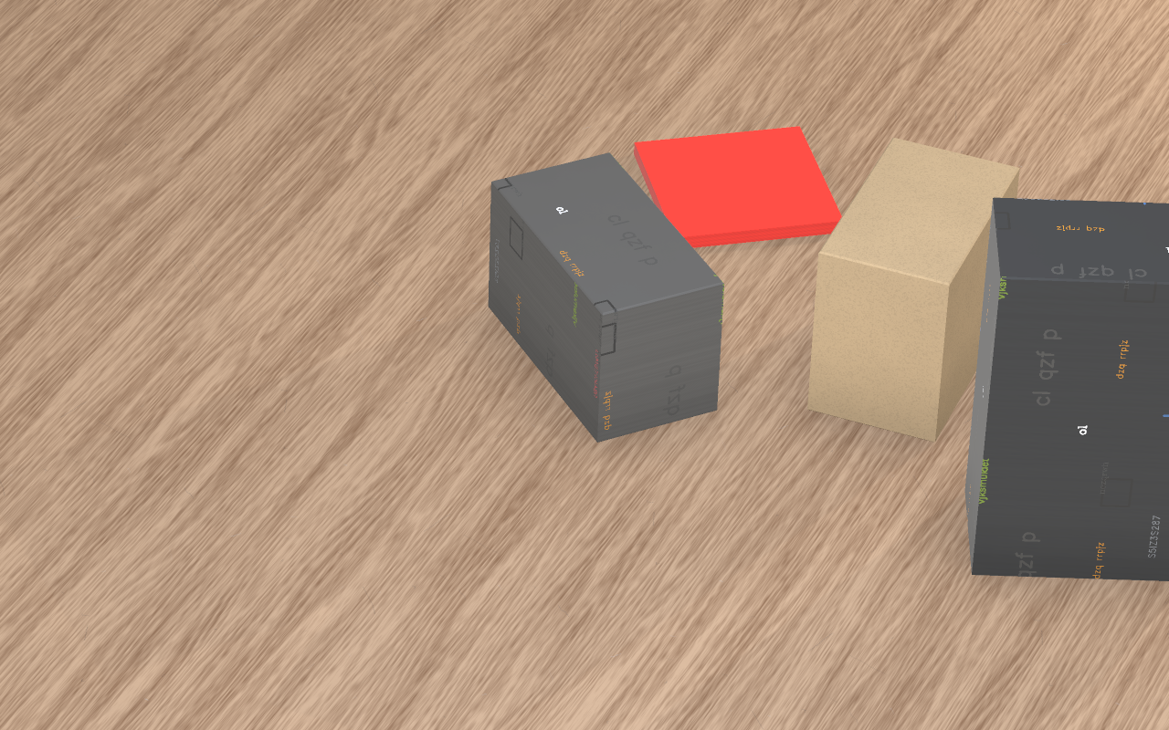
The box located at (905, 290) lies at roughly 2.4 m from the camera.
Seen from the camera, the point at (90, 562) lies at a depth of 2.3 m.
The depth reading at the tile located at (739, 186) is 2.6 m.
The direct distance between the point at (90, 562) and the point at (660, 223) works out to 0.3 m.
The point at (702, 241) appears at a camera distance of 2.5 m.
